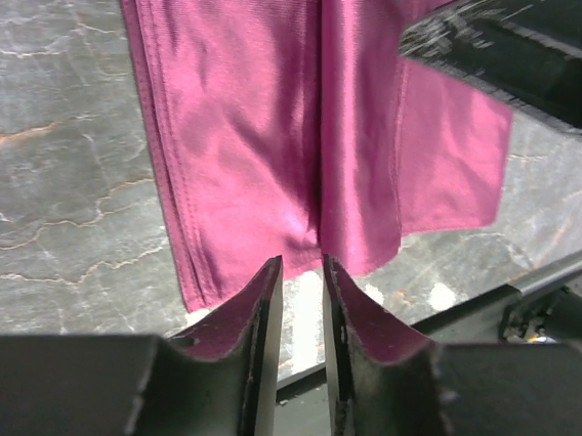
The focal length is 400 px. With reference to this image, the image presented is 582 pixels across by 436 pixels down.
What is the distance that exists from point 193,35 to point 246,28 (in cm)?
2.4

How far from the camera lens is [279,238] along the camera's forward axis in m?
0.231

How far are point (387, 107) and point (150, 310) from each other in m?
0.169

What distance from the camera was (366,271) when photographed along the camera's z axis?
23.8 centimetres

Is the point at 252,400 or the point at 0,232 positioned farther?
the point at 0,232

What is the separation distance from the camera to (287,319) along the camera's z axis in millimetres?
261

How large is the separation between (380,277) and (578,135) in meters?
0.176

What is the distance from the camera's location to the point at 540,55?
141 millimetres

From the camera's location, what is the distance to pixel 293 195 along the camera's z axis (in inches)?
8.82

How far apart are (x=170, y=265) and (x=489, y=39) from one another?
172mm

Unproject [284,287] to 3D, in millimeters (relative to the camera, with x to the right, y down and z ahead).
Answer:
(-4, 43, 249)

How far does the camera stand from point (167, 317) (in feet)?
0.701

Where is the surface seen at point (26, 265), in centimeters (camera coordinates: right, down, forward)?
(-10.9, 2.0, 16.8)

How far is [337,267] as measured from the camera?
13.4 centimetres

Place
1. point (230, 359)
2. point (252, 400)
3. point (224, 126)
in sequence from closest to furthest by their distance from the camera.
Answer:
point (230, 359)
point (252, 400)
point (224, 126)

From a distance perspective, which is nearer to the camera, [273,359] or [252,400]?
[252,400]

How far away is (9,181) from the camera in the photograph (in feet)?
0.504

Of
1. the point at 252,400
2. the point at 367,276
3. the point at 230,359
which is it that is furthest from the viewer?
the point at 367,276

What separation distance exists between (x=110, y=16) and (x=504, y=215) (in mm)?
339

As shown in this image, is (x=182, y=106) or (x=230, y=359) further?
(x=182, y=106)

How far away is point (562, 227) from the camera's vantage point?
0.432 m

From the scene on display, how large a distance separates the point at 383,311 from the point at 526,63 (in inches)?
4.47

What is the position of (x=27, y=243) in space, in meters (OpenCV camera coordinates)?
(-0.107, 0.010, 0.165)
